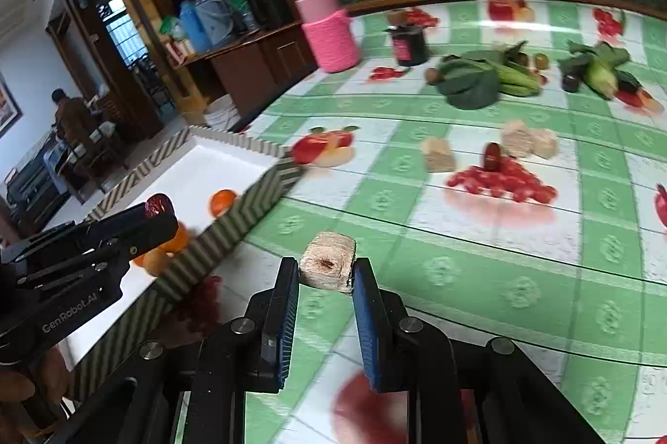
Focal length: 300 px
### What's the minimum gripper opening that fits around the pale wood-like chunk at pixel (329, 257)? Report lengths in meters. A rough figure will do. Leave out the unit.
0.02

